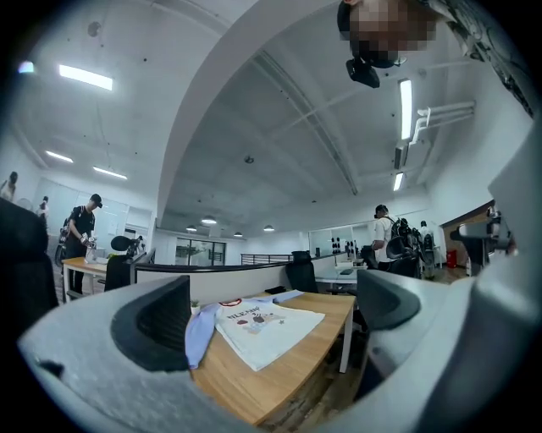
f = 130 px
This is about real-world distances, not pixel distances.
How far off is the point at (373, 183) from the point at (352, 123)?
approx. 3.15 m
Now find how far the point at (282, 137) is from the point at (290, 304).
approx. 3.05 m
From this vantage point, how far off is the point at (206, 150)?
approx. 2.91 m
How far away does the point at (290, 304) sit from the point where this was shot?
approx. 0.82 m
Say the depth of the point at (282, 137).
approx. 2.68 m
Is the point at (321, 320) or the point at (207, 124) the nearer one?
the point at (321, 320)
